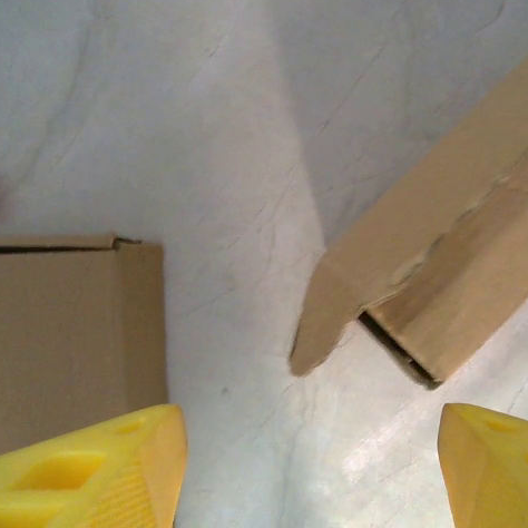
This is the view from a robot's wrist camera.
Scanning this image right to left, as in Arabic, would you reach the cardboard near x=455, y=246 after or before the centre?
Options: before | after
before
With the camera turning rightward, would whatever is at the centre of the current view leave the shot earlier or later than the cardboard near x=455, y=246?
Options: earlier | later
earlier
